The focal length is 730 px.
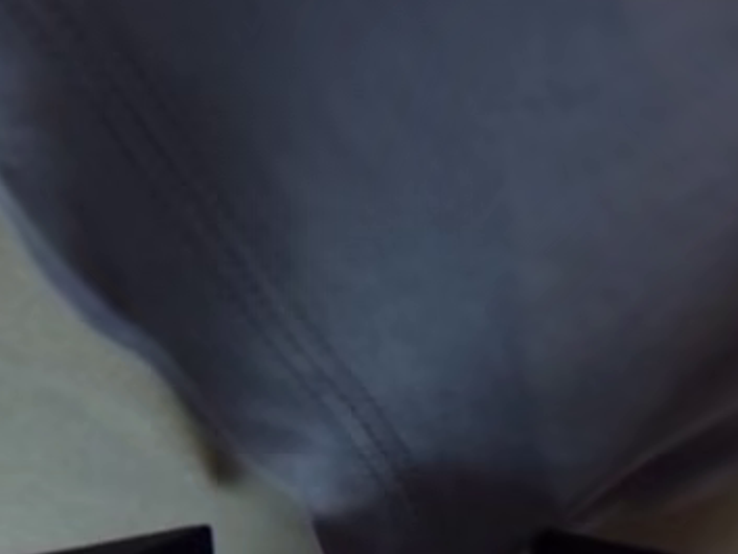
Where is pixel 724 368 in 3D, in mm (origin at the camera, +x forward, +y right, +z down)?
(89, 48, 12)

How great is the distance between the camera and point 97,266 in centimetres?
7.8

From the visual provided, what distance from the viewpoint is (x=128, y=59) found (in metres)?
0.064

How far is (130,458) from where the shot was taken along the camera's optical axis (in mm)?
109

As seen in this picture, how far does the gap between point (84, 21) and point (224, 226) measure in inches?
1.06

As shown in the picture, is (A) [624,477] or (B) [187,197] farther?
(A) [624,477]

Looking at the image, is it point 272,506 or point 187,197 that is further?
point 272,506

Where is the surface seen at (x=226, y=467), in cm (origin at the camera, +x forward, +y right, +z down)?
(10.7, -2.2, 2.9)

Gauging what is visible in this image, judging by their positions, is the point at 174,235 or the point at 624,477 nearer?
the point at 174,235

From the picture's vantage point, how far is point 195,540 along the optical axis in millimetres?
107

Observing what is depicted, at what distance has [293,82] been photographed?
67 mm

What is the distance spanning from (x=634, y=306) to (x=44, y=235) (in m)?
0.069

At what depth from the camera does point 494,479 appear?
0.340 ft

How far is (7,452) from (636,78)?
109 mm

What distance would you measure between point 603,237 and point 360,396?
0.121 ft

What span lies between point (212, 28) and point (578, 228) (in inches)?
1.71

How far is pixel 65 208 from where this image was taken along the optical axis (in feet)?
0.241

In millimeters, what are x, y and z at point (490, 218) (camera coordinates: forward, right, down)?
(77, 13, -6)

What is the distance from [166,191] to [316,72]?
0.020 metres

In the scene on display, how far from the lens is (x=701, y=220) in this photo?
0.252 feet

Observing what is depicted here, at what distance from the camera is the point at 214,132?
7.0cm
